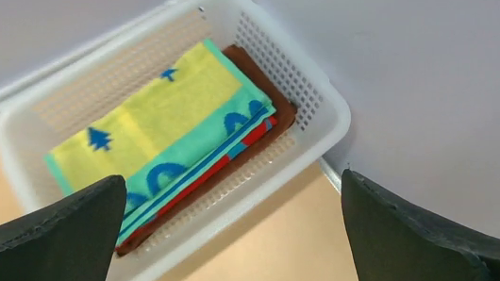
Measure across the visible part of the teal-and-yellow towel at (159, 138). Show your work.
True size ~ 13.4 cm
Opposite edges: (125, 99), (195, 179)
Size in pixels = sqrt((195 - 125)**2 + (179 - 99)**2) = 106 px
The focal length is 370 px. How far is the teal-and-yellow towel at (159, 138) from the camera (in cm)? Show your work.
Depth = focal length * true size / size in pixels = 370 * 13.4 / 106 = 46.8 cm
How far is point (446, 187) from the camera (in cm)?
35.1
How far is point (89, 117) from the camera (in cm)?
48.9
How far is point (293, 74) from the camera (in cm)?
45.6
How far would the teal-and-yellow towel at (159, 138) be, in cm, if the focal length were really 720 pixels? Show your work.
Depth = focal length * true size / size in pixels = 720 * 13.4 / 106 = 91.0 cm
